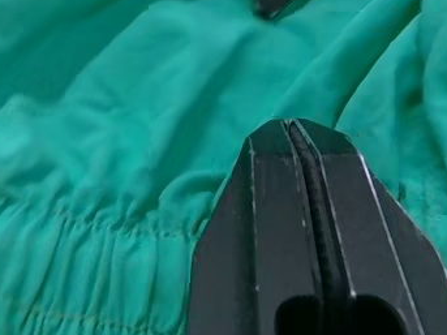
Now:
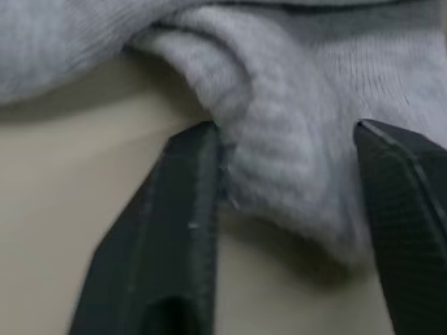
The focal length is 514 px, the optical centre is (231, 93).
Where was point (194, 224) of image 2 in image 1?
on the gripper
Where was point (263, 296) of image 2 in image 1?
out of view
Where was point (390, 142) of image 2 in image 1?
on the gripper
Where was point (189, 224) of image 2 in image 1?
on the gripper
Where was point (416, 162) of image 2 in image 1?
on the gripper
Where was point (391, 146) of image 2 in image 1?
on the gripper
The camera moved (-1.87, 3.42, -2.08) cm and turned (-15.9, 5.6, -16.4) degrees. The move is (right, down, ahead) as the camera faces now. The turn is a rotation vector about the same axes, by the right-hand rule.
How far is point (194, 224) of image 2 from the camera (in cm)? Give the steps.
In image 1: it moves with the camera, so can't triangulate
Estimated depth ≈ 6.7 cm
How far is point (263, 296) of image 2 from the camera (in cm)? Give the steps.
In image 1: out of view, so can't triangulate
Estimated depth ≈ 8.4 cm
